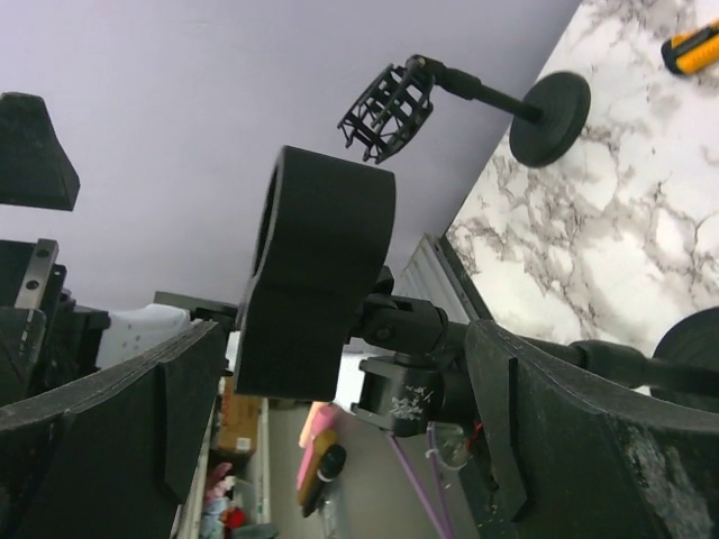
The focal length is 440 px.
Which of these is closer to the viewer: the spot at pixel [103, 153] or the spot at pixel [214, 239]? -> The spot at pixel [103, 153].
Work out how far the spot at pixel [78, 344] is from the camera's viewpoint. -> 35.3 cm.
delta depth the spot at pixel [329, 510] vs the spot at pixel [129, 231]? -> 21.4 cm.
